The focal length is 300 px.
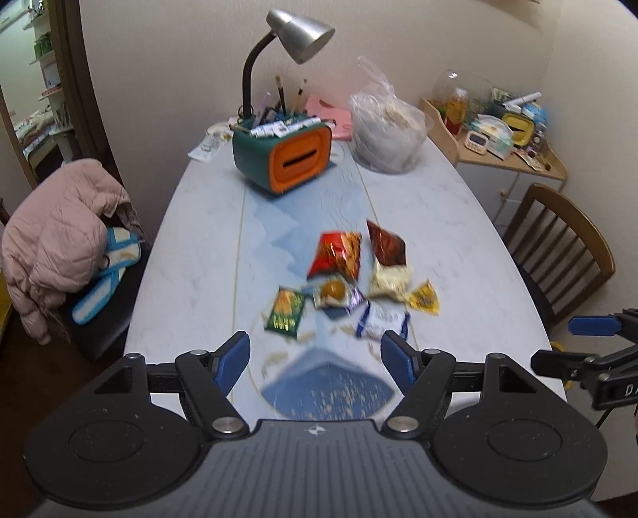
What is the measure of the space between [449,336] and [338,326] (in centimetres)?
19.5

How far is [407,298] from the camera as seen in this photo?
0.502 m

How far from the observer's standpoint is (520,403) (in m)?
0.058

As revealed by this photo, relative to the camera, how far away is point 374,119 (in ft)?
2.167

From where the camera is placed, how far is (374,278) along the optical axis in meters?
0.491

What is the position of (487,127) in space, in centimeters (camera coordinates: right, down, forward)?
(60.1, -48.4, 83.7)

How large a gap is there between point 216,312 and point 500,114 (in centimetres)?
117.0

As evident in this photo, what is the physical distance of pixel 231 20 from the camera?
2.285 ft

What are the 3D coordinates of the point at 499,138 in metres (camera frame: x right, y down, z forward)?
(0.627, -0.435, 0.813)

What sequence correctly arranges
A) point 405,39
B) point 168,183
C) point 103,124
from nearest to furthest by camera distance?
point 405,39, point 103,124, point 168,183

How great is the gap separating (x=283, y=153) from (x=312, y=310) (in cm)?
32.7

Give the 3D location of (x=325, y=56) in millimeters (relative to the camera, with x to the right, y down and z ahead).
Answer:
(32, -717, 840)

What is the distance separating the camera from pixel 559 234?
2.724ft

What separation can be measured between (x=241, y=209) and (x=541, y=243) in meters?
1.070

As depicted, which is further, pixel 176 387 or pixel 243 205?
pixel 243 205

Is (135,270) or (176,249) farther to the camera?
(135,270)

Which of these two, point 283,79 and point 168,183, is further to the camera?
point 168,183

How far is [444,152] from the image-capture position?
2.851 ft

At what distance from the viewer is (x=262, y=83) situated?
2.928ft

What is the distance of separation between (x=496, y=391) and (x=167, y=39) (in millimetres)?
1159

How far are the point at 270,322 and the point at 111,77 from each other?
1080mm

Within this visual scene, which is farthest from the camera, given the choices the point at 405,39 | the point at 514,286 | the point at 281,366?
the point at 405,39

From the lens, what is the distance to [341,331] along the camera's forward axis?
0.469 m
